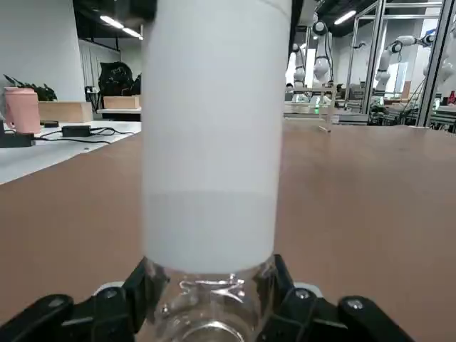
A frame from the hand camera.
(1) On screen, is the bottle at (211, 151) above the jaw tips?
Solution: yes
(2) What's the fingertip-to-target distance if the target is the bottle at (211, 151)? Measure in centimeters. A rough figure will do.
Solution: 9 cm
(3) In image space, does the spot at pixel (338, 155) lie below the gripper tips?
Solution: no
